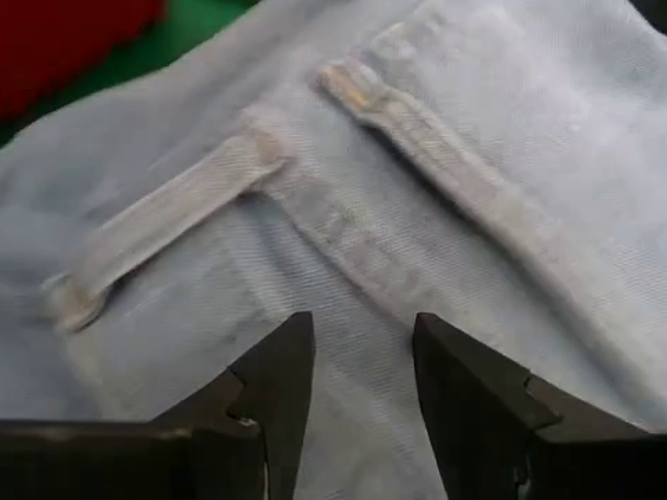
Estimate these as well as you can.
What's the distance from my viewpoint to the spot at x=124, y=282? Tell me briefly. Somewhere near 12.7 centimetres.
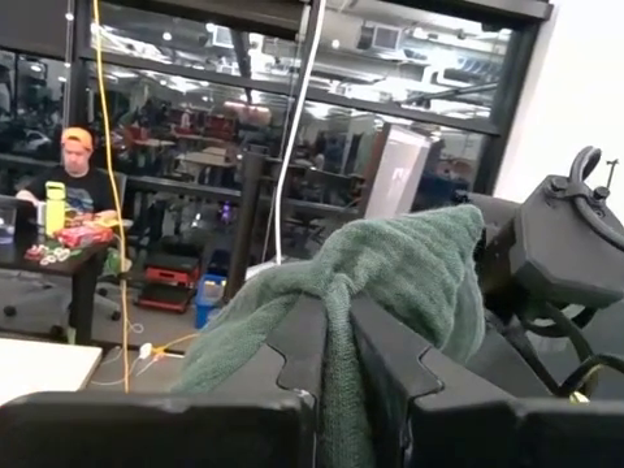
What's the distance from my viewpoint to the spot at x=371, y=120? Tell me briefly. Somewhere near 352.9 centimetres.
